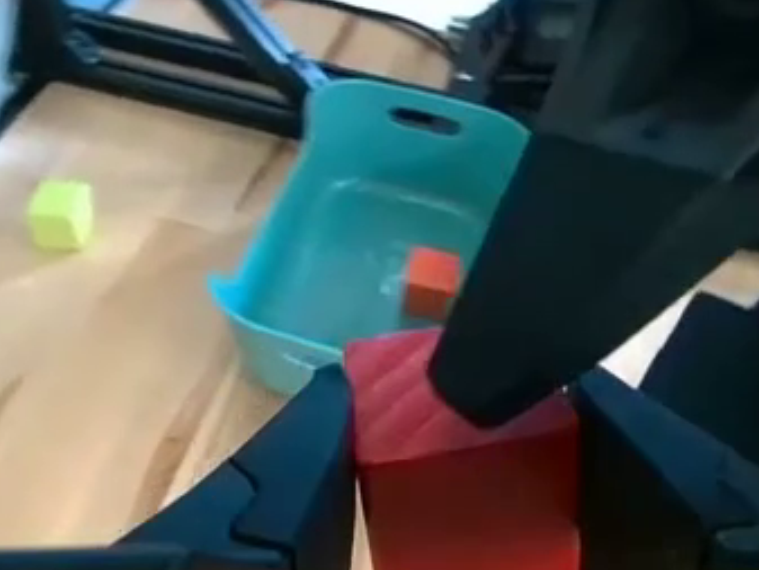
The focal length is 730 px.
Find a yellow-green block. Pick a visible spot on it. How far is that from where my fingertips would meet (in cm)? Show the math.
Where the fingertips would meet: at (460, 396), depth ≈ 10.9 cm
Yellow-green block: at (61, 203), depth ≈ 45.1 cm
Ahead = object depth - fingertip depth = 45.1 - 10.9 = 34.2 cm
Right of the fingertips ≈ -21.4 cm
Down from the fingertips ≈ -6.1 cm
Distance = √(ahead² + right² + down²) = √(34.2² + (-21.4)² + (-6.1)²) = 40.8 cm
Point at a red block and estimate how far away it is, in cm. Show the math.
Position in the image: (467, 487)
Opposite edges: (361, 482), (575, 449)
Apparent size = √((575 - 361)² + (482 - 449)²) = 217 px
Actual size ≈ 2.7 cm
Depth = focal length · actual size / apparent size = 730 · 2.7 / 217 = 9.1 cm
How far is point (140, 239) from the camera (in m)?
0.472
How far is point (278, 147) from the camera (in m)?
0.542
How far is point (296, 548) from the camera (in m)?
0.064
